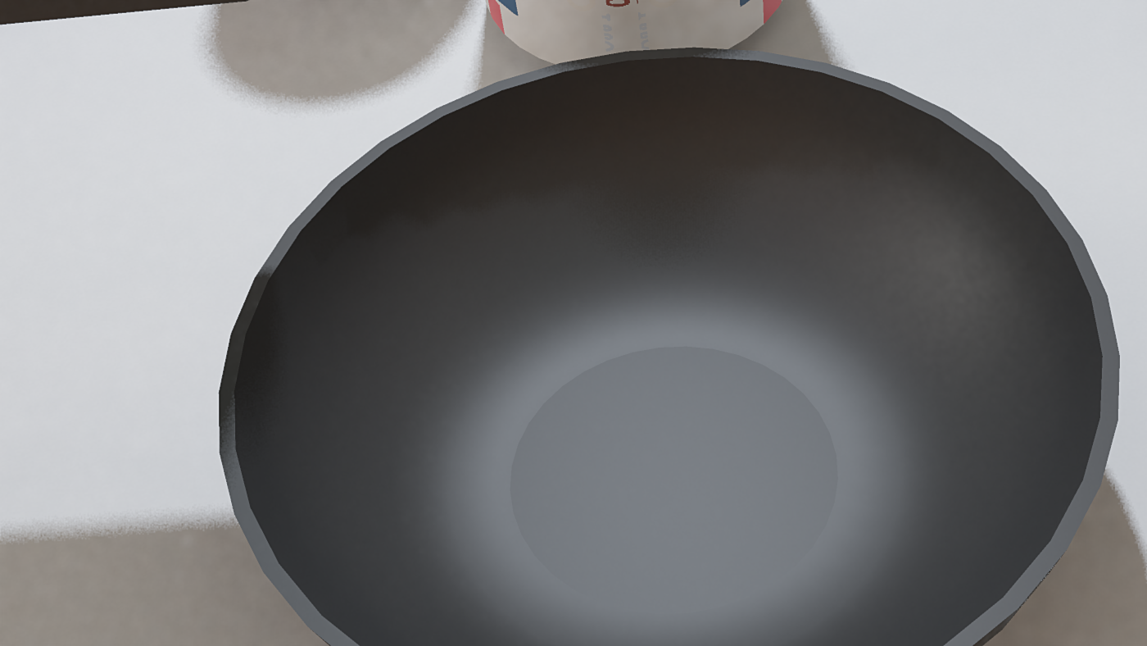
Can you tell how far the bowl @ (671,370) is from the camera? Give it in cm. 38.5
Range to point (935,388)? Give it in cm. 36.7
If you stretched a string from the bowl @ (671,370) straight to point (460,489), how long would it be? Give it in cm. 5.2
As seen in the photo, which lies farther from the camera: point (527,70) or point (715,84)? point (527,70)
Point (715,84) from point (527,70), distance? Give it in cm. 8.0
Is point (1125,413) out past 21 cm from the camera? yes
